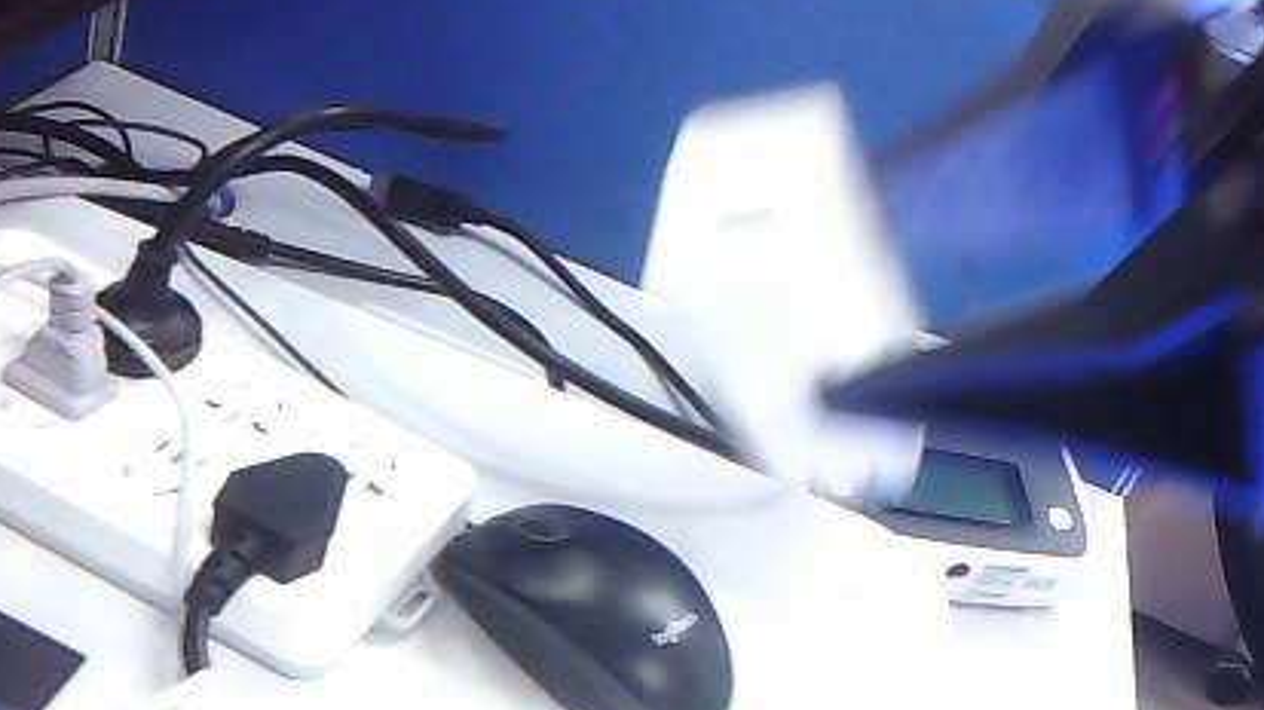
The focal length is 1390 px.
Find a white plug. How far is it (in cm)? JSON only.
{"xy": [62, 374], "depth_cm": 41.8}
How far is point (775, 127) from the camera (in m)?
0.252
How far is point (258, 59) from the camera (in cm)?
70.7
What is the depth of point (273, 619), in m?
0.403
